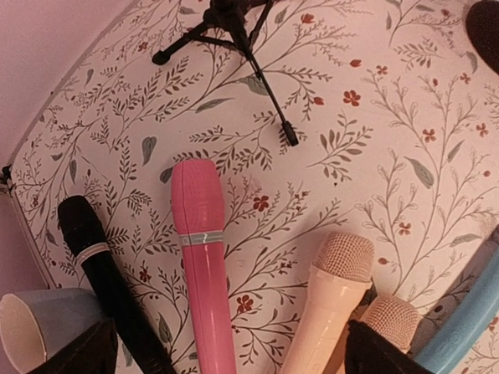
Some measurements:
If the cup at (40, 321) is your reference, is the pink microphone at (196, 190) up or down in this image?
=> up
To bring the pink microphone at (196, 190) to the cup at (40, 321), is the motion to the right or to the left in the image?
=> left
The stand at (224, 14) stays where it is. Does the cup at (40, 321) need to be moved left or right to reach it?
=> right
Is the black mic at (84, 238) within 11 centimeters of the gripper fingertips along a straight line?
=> no
